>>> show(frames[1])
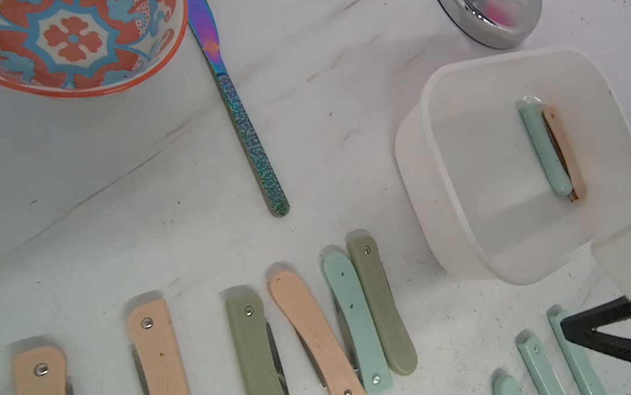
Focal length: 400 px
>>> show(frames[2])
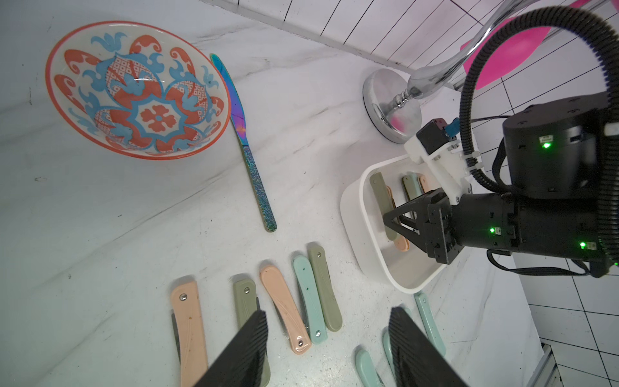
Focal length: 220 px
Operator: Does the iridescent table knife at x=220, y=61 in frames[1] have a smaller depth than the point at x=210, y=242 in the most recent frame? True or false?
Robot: false
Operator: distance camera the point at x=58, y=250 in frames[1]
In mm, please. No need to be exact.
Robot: 236
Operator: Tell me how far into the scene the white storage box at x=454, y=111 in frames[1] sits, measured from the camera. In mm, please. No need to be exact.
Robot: 372
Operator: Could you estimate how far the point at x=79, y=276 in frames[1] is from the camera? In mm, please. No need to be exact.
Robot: 236
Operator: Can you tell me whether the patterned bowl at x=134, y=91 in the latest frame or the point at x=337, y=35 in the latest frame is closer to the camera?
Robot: patterned bowl at x=134, y=91 in the latest frame
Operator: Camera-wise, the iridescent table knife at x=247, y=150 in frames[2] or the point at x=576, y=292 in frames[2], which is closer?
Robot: iridescent table knife at x=247, y=150 in frames[2]
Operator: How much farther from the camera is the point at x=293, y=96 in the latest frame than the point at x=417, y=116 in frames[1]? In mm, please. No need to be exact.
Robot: 52
